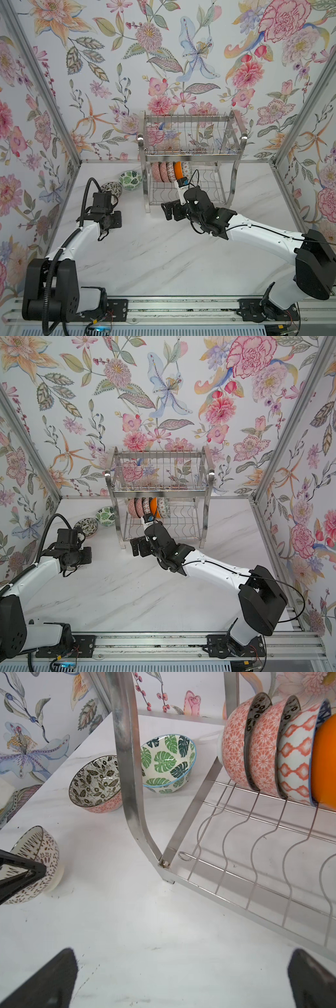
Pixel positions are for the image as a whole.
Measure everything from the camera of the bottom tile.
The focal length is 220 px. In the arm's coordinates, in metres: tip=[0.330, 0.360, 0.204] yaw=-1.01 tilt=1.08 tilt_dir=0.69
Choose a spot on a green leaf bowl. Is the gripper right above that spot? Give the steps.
Green leaf bowl: pixel (168, 762)
Spot straight below the gripper: (221, 986)
Offset right in the image ≈ -0.068 m
Offset up in the image ≈ 0.354 m
Image right, in the arm's axes = (cos(yaw), sin(yaw)) = (cos(-1.01), sin(-1.01)) = (0.532, -0.847)
Image up, in the arm's axes = (-sin(yaw), cos(yaw)) = (0.847, 0.532)
Move = offset right × image right + offset up × image up = -0.068 × (0.532, -0.847) + 0.354 × (0.847, 0.532) = (0.264, 0.246) m
Target = tip + move = (0.330, 0.360) + (0.264, 0.246) = (0.594, 0.606) m
Distance to move = √(0.264² + 0.246²) = 0.361 m
Lined up (within 0.02 m)? 0.361 ≥ 0.02, so no
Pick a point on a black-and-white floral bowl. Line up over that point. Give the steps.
Black-and-white floral bowl: pixel (96, 787)
Spot straight below the gripper: (221, 986)
Offset right in the image ≈ -0.215 m
Offset up in the image ≈ 0.316 m
Image right, in the arm's axes = (cos(yaw), sin(yaw)) = (cos(-1.01), sin(-1.01)) = (0.532, -0.847)
Image up, in the arm's axes = (-sin(yaw), cos(yaw)) = (0.847, 0.532)
Move = offset right × image right + offset up × image up = -0.215 × (0.532, -0.847) + 0.316 × (0.847, 0.532) = (0.153, 0.350) m
Target = tip + move = (0.330, 0.360) + (0.153, 0.350) = (0.483, 0.710) m
Distance to move = √(0.153² + 0.350²) = 0.382 m
Lined up before the move (within 0.02 m)? 0.382 ≥ 0.02, so no
